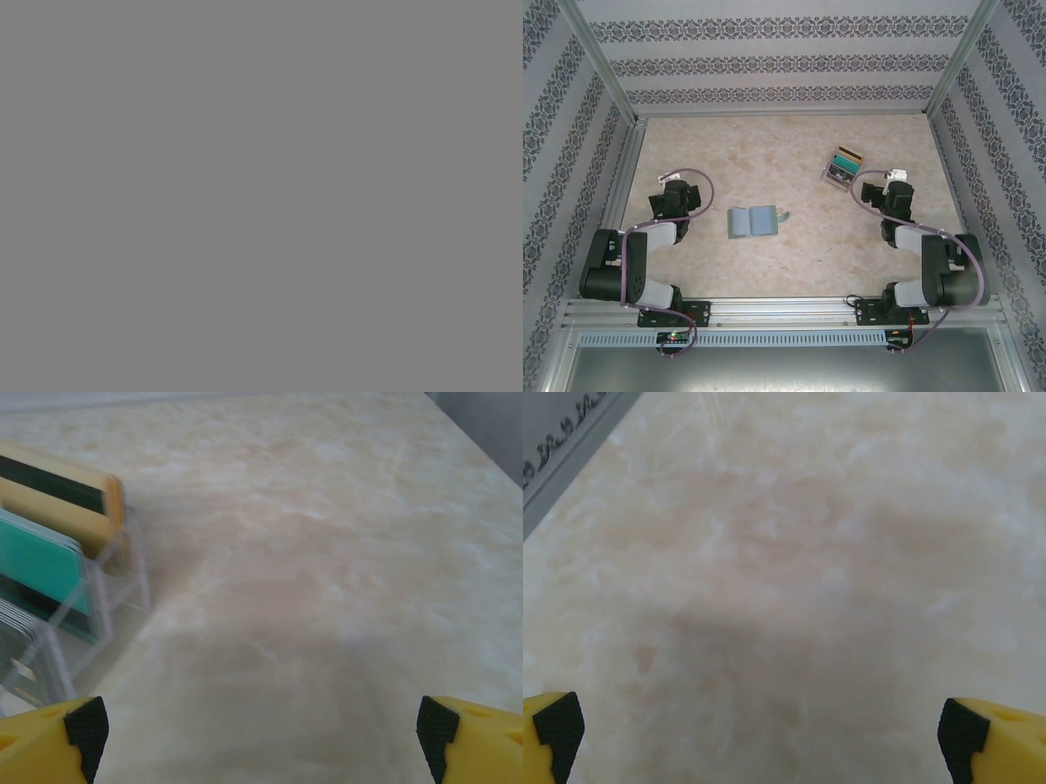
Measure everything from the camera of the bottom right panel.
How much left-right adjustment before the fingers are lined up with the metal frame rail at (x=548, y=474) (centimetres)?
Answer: 18.0 centimetres to the left
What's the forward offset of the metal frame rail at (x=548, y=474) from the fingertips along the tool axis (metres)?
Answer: Roughly 0.248 metres
